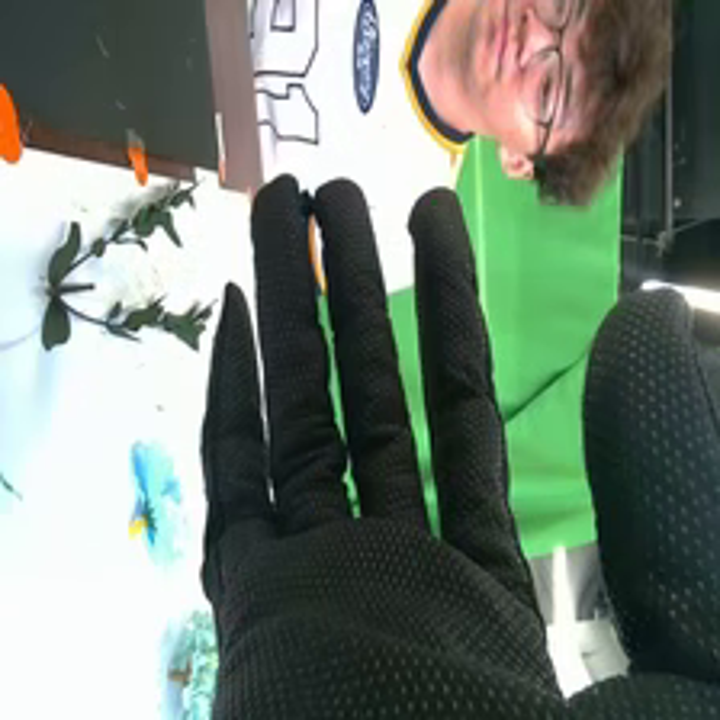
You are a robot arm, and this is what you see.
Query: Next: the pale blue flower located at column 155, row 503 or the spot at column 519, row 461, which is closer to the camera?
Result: The pale blue flower located at column 155, row 503
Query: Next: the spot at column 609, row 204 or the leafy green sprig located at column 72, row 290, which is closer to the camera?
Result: The leafy green sprig located at column 72, row 290
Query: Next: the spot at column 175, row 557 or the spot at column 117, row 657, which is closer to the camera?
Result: The spot at column 117, row 657
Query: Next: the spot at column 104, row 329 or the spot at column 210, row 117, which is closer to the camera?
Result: The spot at column 104, row 329
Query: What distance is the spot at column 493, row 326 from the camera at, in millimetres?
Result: ~1507 mm
